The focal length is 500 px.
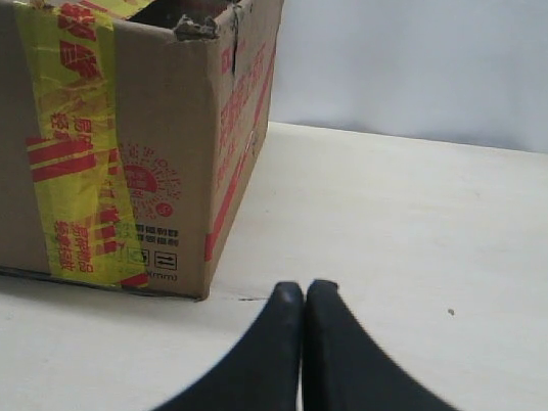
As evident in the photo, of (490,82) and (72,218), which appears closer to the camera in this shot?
(72,218)

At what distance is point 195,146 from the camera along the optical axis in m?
0.321

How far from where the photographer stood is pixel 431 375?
347 millimetres

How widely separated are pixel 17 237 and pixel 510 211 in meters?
0.469

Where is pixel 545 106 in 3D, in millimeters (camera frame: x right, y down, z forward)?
(349, -127, 640)

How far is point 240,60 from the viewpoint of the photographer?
1.187ft

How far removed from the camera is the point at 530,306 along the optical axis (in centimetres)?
41.1

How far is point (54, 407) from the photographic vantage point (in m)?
0.313

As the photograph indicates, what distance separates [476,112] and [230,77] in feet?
1.443

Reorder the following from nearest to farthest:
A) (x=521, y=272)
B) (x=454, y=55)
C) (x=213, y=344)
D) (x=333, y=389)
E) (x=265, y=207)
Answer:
(x=333, y=389)
(x=213, y=344)
(x=521, y=272)
(x=265, y=207)
(x=454, y=55)

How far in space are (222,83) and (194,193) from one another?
0.077m

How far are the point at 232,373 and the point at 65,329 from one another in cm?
32.7

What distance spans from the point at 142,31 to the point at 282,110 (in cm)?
42.0

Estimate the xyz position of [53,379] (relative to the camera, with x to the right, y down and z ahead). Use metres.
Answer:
(-0.140, 0.111, 0.330)

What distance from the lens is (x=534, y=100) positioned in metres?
0.638

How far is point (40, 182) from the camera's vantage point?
0.349 m

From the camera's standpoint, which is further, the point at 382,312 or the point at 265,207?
the point at 265,207

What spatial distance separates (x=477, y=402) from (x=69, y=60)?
33.1 centimetres

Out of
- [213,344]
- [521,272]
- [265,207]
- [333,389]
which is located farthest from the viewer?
[265,207]

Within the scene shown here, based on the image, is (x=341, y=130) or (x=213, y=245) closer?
(x=213, y=245)

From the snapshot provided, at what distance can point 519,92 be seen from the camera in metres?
0.636

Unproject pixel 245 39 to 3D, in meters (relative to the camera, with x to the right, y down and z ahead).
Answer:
(-0.020, -0.122, 0.370)

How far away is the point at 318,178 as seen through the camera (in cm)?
57.0
